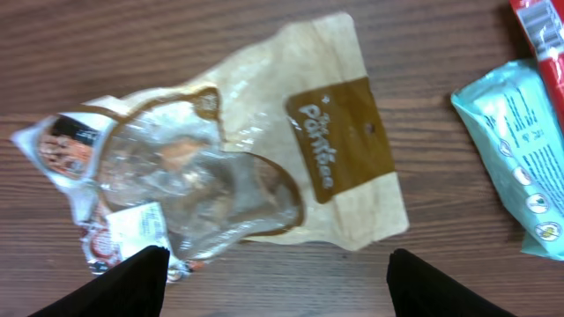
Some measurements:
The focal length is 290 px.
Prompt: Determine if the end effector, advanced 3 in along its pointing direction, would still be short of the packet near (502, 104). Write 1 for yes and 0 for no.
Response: 1

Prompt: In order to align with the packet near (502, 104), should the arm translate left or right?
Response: The packet near (502, 104) is positioned to the gripper's right.

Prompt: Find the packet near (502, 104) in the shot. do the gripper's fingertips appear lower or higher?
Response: In the shot, the gripper's fingertips appear lower than the packet near (502, 104).

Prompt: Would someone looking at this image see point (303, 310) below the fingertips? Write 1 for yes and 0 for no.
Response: 1.

